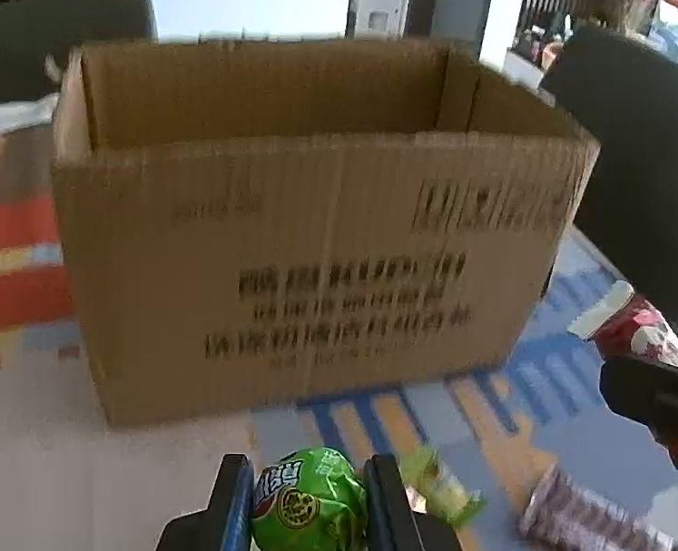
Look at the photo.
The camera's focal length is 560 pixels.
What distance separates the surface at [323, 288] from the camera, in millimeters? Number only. 235
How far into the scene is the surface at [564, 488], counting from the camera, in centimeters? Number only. 26.0
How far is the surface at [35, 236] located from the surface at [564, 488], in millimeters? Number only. 394
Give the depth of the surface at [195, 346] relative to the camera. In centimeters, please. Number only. 23.5
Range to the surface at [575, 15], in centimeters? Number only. 237.4
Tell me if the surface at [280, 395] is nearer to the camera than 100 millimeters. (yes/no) No.
